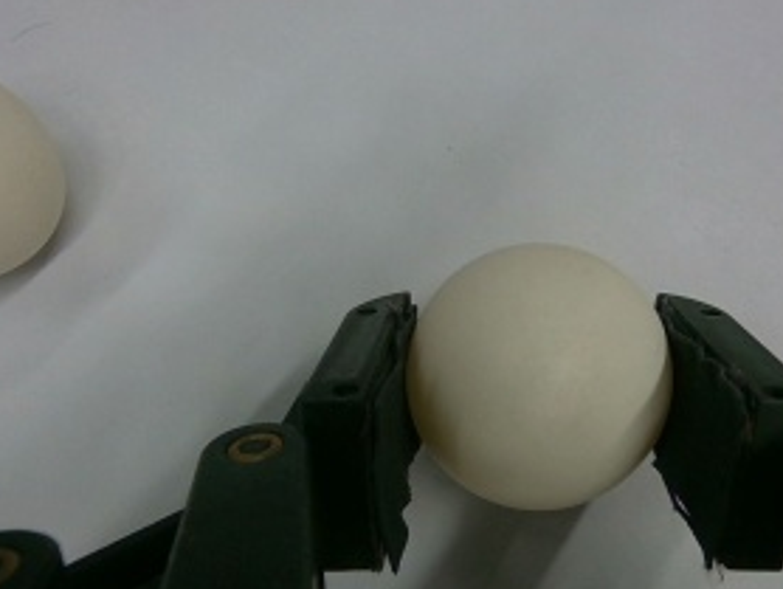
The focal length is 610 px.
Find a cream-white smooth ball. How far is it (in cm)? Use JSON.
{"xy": [539, 359], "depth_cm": 6.9}
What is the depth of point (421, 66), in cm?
14.7
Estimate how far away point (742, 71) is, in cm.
15.1
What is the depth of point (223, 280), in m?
0.127
